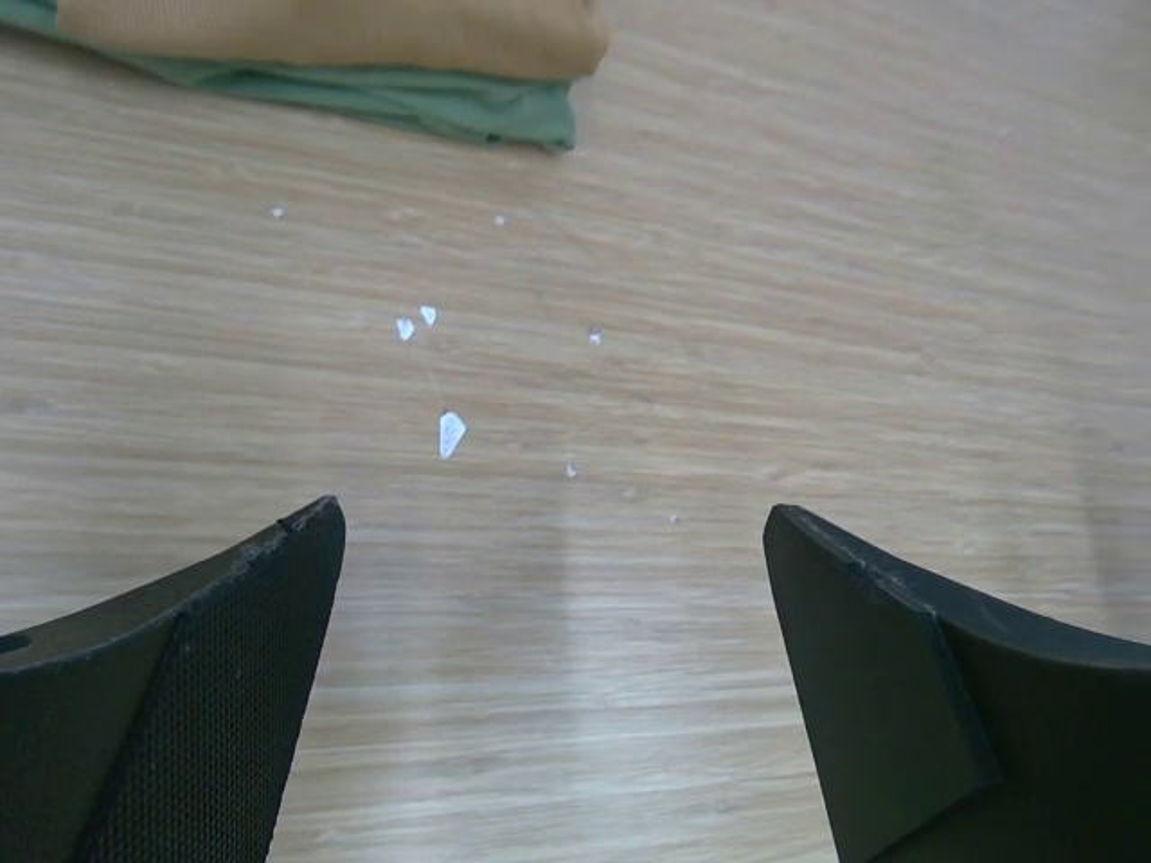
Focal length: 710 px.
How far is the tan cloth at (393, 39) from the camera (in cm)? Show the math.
Physical size ≈ 16.7 cm
Edges: (80, 39), (606, 39)
Size in pixels = 606 − 80 = 526 px
Depth = focal length × physical size / size in pixels = 710 × 16.7 / 526 = 22.5 cm
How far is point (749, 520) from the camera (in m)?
0.285
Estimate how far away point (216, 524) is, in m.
0.215
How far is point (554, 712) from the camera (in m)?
0.238
